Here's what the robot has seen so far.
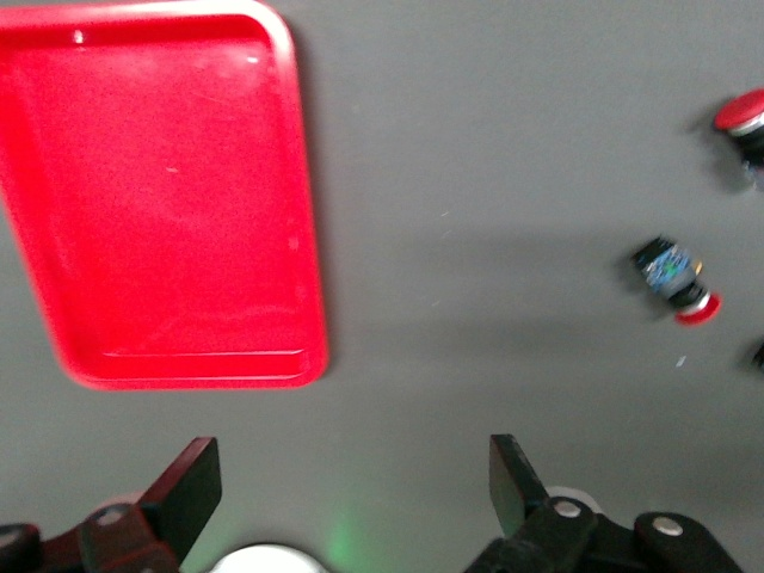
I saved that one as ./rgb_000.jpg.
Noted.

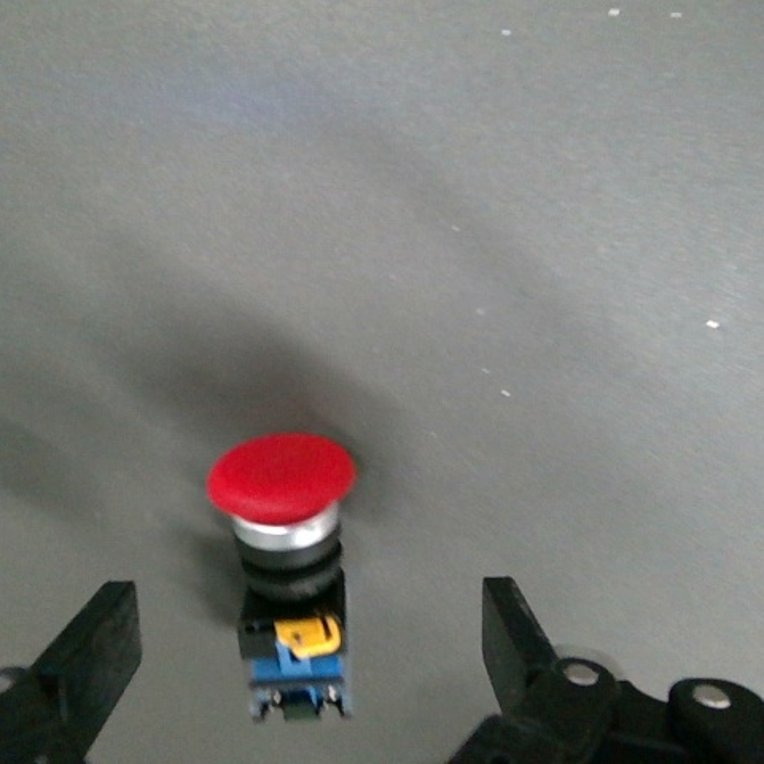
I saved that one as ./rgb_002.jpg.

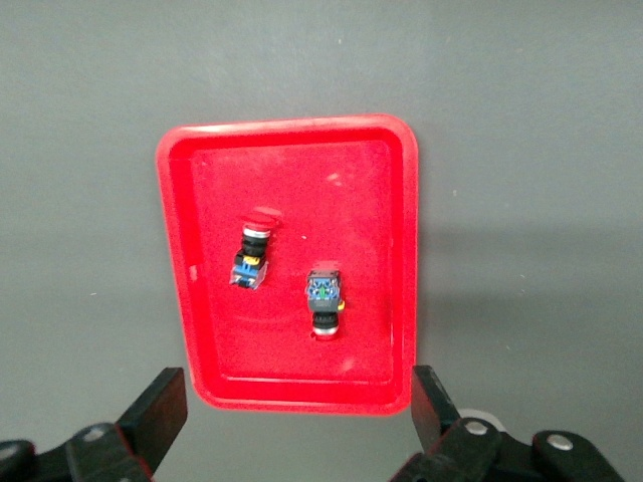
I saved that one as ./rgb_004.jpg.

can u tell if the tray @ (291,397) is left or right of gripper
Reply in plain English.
Left!
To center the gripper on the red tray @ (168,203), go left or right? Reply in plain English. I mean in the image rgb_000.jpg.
Left.
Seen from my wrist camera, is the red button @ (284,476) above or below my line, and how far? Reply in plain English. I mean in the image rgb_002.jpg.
Nudge it 4.0 cm up.
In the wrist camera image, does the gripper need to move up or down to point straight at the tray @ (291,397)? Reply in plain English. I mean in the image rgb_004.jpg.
Down, in the image.
